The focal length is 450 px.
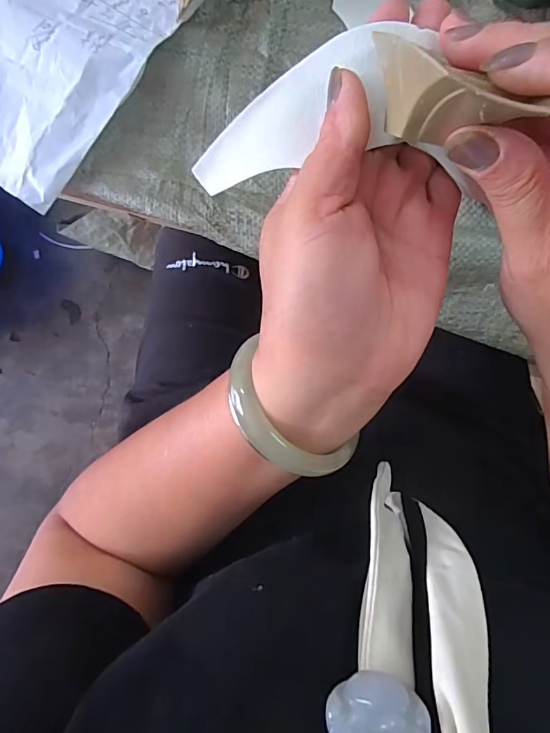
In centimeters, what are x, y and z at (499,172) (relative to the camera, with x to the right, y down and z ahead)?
(7.5, -6.5, 14.2)

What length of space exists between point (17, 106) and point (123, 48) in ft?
0.26

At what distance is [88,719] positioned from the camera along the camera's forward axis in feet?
0.52

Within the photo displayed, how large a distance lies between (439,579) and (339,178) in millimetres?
163

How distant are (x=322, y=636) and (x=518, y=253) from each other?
6.24 inches

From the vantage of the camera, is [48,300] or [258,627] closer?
[258,627]

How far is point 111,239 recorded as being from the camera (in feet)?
2.88

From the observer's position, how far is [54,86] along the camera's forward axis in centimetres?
27.1

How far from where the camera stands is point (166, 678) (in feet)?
0.54

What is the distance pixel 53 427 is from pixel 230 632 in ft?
3.17

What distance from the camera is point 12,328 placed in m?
1.02

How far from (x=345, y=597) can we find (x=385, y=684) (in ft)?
0.10

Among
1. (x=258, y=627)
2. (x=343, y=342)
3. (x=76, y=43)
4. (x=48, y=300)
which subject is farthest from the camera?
(x=48, y=300)

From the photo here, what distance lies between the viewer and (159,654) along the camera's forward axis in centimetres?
17.7

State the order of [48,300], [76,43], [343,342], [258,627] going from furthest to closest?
[48,300] → [76,43] → [258,627] → [343,342]

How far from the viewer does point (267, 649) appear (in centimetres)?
17.5

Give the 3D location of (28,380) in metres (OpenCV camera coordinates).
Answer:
(-0.547, 0.024, 1.032)

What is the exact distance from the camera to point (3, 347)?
1030 millimetres

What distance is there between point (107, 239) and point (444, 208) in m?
0.82

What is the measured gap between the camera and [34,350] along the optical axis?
1.03 meters

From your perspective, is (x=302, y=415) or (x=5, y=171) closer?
(x=302, y=415)

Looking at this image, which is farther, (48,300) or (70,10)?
(48,300)

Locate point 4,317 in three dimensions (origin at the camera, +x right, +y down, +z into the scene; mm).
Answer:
(-600, -116, 1019)
